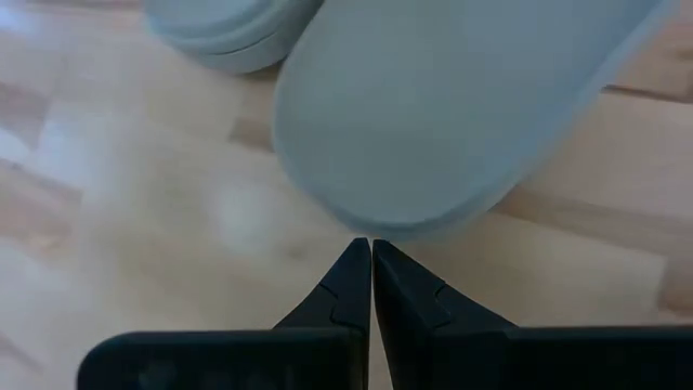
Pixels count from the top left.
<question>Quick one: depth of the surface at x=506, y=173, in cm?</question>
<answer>About 9.5 cm from the camera.</answer>
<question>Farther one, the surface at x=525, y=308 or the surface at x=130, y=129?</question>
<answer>It would be the surface at x=130, y=129.</answer>
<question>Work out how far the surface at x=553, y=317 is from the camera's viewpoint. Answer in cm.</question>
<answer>It's 10.2 cm away.</answer>
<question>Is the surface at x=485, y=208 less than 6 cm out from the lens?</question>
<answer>No</answer>
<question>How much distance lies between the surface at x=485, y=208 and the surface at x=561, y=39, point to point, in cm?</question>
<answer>Around 5.1 cm.</answer>
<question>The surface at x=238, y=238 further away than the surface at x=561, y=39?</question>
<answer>Yes</answer>
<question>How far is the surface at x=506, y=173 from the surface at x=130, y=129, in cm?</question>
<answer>Somewhere around 17.1 cm.</answer>
